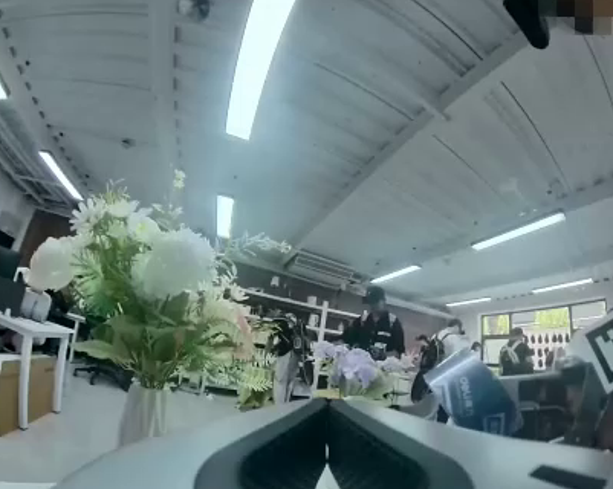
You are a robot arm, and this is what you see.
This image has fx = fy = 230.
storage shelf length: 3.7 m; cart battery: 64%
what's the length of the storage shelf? 3.7 m
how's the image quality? it's a bit soft and hazy, with bright strip lights overhead and wide-angle distortion.
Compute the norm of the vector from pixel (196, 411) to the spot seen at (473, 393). 10.6 feet
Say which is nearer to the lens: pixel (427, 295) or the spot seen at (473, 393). the spot seen at (473, 393)
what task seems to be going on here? unclear, nothing is being gripped
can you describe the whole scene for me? it's a wide, low view of a busy indoor workspace with a pale ceiling and long strip lights. a vase of white flowers stands on the left with some purple flowers near the middle, and several people are standing in the background. dark gripper parts show at the bottom, with a tilted blue item to the right of them.
